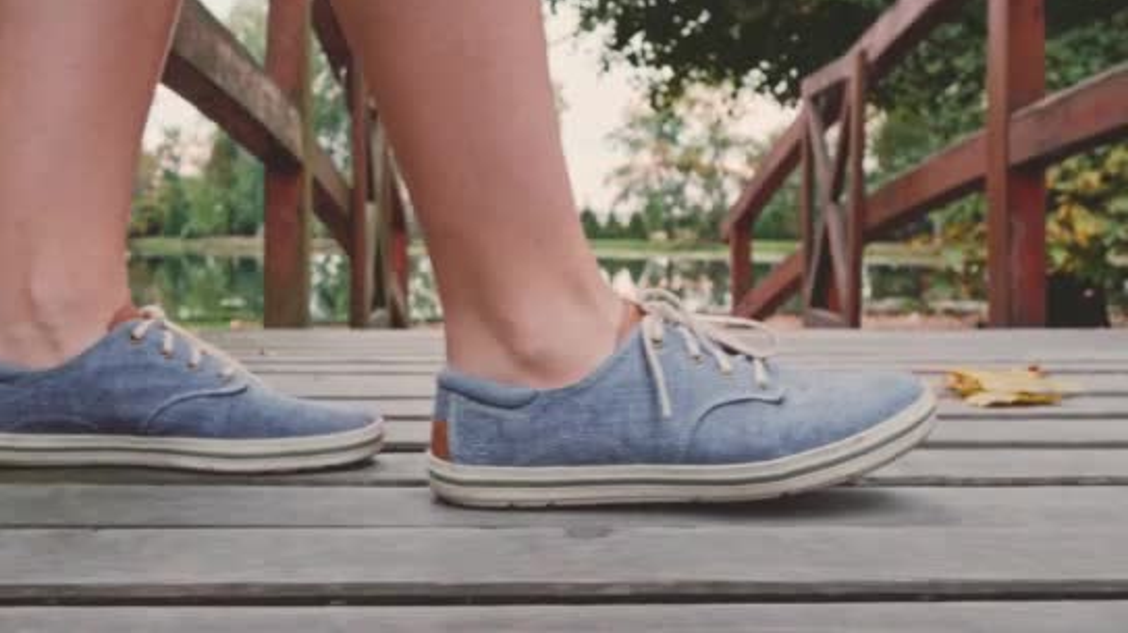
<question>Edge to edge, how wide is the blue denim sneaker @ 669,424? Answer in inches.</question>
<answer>5 inches</answer>
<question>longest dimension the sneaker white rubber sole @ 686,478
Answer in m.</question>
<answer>0.27 metres</answer>
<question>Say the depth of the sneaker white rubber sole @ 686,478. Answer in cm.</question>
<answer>109 centimetres</answer>
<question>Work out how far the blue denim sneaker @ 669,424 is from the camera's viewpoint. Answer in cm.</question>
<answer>110 centimetres</answer>
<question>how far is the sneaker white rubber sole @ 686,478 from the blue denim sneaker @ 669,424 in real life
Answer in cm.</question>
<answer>3 centimetres</answer>
